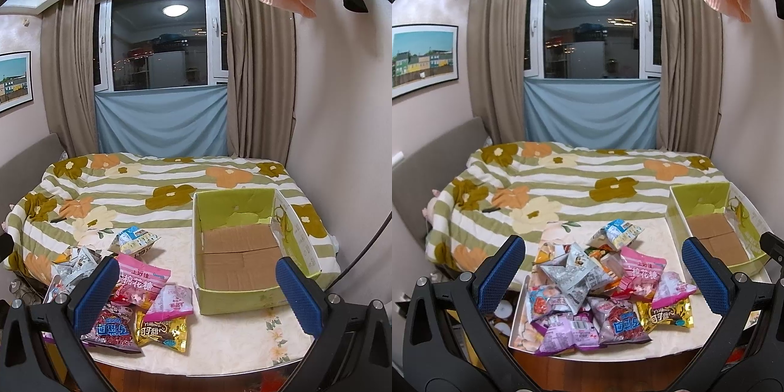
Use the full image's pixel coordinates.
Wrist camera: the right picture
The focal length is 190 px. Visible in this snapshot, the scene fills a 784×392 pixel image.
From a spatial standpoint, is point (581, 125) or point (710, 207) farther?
point (581, 125)

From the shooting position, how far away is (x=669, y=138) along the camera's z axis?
1415mm

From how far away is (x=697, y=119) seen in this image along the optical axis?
1.308 meters

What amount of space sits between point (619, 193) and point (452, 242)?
0.907 metres

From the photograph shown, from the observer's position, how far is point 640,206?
2.950 ft

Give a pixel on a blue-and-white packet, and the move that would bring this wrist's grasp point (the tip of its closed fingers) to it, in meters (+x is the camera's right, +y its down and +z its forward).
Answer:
(620, 235), offset (0.066, 0.071, 0.313)

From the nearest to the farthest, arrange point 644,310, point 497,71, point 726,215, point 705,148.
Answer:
1. point 644,310
2. point 726,215
3. point 497,71
4. point 705,148

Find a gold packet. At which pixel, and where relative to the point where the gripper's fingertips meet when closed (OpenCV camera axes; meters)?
(668, 314), offset (0.146, 0.219, 0.166)

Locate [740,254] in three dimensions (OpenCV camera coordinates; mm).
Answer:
(450, 187, 396)

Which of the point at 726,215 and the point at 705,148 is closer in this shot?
the point at 726,215

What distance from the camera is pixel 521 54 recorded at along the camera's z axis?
1.134 meters

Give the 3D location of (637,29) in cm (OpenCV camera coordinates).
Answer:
(37.4, -137.8, 102.4)

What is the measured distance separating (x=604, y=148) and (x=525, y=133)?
73.2 cm

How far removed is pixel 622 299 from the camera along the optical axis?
0.348m

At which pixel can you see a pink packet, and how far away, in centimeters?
(642,272), 36.1 centimeters

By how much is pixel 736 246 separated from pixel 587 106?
4.797ft

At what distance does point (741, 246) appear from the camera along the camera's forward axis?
417 millimetres

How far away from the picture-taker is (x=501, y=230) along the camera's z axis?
0.838m

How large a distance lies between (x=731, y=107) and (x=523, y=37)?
180.1 cm

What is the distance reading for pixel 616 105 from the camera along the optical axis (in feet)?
4.659
